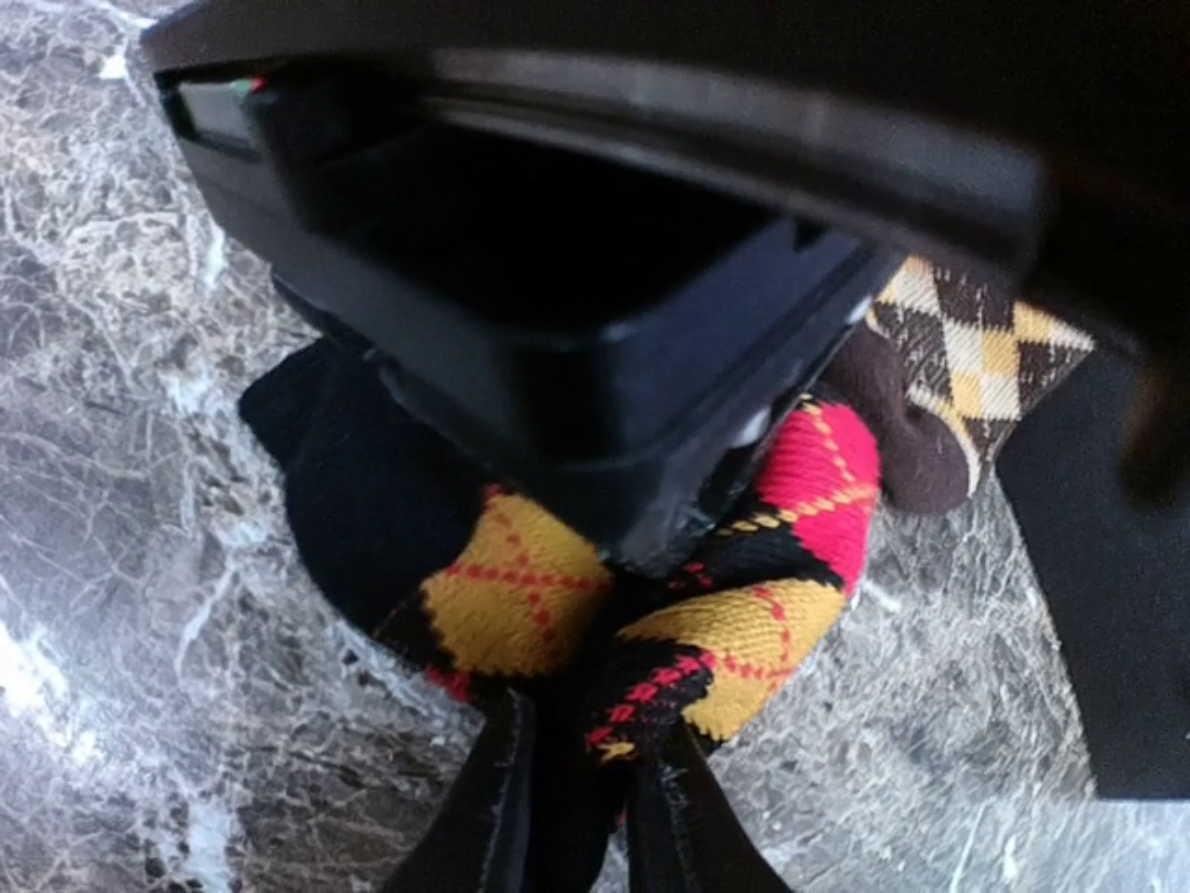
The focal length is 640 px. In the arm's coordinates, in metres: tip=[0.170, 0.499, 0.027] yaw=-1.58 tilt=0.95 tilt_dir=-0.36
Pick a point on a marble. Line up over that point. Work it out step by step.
Marble: at (209, 735)
Spot straight below the gripper: (579, 766)
Offset right in the picture: about -0.058 m
Offset up in the picture: about 0.000 m
Picture right, in the arm's axes = (cos(yaw), sin(yaw)) = (cos(-1.58), sin(-1.58)) = (-0.009, -1.000)
Picture up, in the arm's axes = (-sin(yaw), cos(yaw)) = (1.000, -0.009)
Move = offset right * picture right + offset up * picture up = -0.058 * (-0.009, -1.000) + 0.000 * (1.000, -0.009) = (0.001, 0.058) m
Goal = tip + move = (0.170, 0.499) + (0.001, 0.058) = (0.171, 0.557) m
Distance to move = sqrt(0.001^2 + 0.058^2) = 0.058 m
Lined up already (within 0.02 m)? 0.058 >= 0.02, so no
